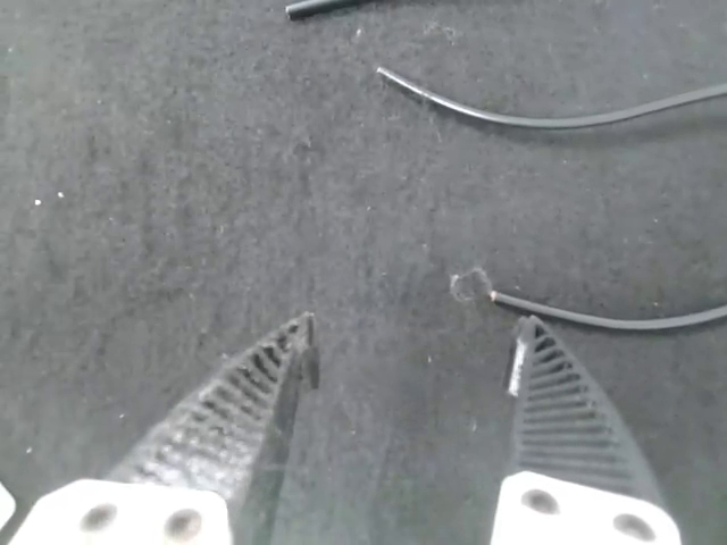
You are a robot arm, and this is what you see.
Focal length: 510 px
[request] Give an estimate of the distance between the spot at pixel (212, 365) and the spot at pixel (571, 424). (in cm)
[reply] 10.5 centimetres
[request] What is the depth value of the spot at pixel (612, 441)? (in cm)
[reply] Roughly 8.8 centimetres from the viewpoint.
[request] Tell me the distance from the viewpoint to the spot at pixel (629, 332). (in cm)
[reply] 14.4 centimetres.
